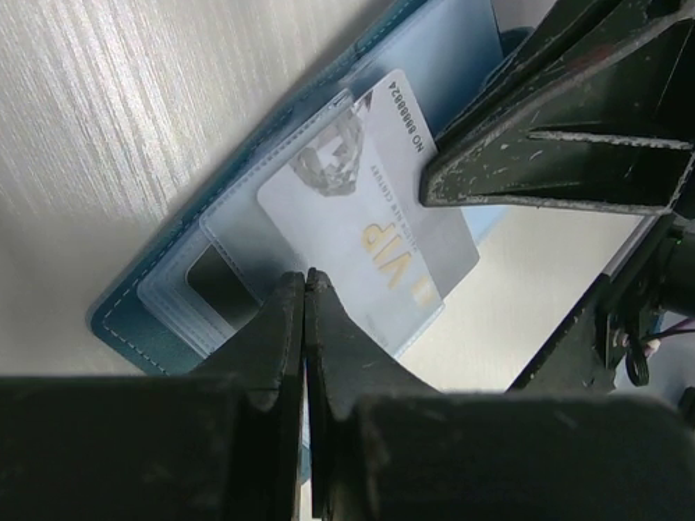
<question>Determine the left-right offset of the card holder at pixel [119, 319] from the fingertips. [cm]</question>
<answer>4.3 centimetres left</answer>
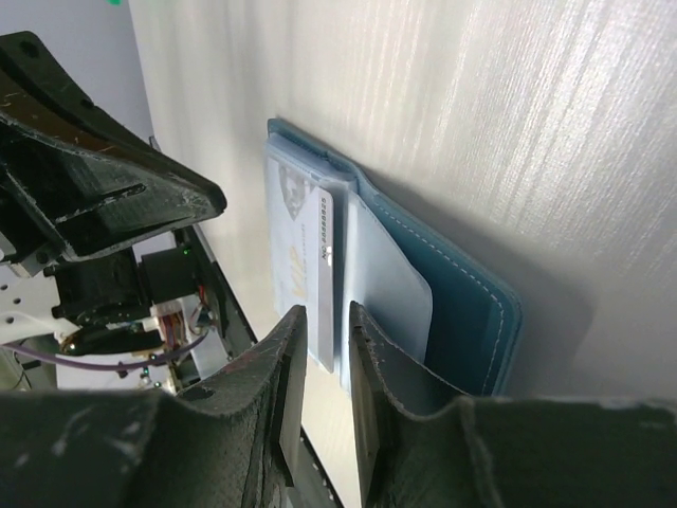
<question>Determine the left-right offset of the pale grey credit card at pixel [299, 205] from the fingertips. [cm]</question>
<answer>1.1 centimetres left</answer>
